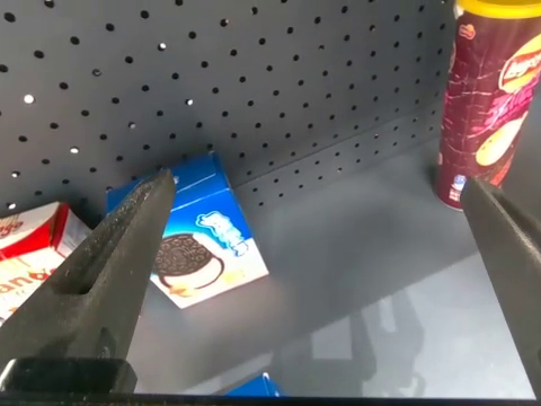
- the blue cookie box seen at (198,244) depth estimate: 0.301 m
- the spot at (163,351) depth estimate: 0.347 m
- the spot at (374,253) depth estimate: 0.364 m
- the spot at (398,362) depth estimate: 0.290 m
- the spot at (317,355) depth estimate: 0.309 m
